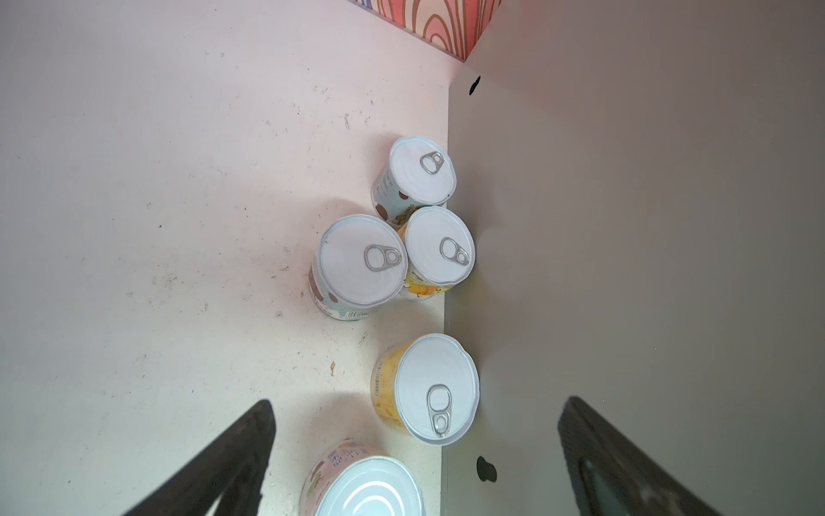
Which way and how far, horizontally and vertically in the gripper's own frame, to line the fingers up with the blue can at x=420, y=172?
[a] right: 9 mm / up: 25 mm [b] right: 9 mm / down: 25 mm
[a] right: 9 mm / up: 25 mm
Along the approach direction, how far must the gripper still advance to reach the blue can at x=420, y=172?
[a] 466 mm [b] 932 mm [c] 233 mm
[c] 233 mm
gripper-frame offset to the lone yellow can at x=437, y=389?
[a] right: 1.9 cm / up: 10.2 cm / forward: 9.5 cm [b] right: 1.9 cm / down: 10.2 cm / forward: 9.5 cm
[b] right: 1.9 cm / down: 10.2 cm / forward: 9.5 cm
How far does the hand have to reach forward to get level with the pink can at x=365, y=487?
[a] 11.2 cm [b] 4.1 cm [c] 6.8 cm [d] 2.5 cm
[b] 4.1 cm
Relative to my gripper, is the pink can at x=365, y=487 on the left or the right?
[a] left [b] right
[a] left
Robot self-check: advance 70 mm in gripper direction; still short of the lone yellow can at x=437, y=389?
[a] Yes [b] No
[a] Yes
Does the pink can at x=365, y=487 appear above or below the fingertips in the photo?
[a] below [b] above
[a] below
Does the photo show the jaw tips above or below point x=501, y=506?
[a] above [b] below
[a] above
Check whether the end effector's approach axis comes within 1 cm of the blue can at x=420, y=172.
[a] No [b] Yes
[a] No
